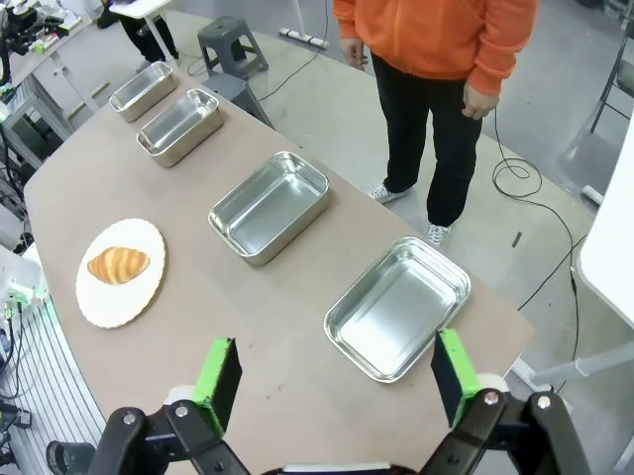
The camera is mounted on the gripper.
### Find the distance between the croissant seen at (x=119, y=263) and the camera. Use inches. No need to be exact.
About 23 inches from the camera.

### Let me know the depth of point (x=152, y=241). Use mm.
That's 615 millimeters.

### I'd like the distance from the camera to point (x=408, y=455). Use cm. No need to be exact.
The camera is 40 centimeters from point (x=408, y=455).

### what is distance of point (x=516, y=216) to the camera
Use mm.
Its depth is about 1466 millimeters.

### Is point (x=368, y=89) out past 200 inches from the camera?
No.

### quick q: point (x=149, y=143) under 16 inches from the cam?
No.

